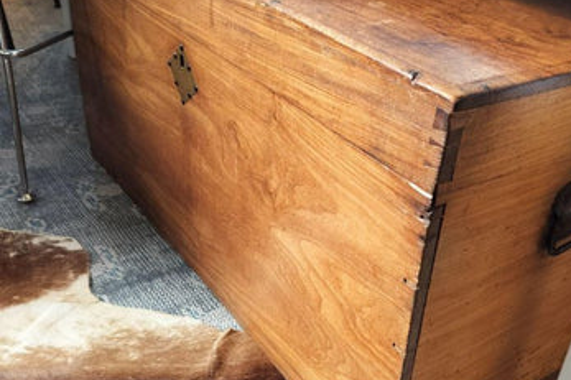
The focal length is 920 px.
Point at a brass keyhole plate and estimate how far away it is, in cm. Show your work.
Position in the image: (183, 74)
Endpoints: (178, 46), (188, 99)
Size in the image = sqrt((188 - 178)^2 + (99 - 46)^2) = 54 px
Physical size: about 8.4 cm
Depth = focal length * physical size / size in the image = 920 * 8.4 / 54 = 143.1 cm
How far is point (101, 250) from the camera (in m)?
1.724
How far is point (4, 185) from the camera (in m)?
1.913
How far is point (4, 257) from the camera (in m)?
1.669
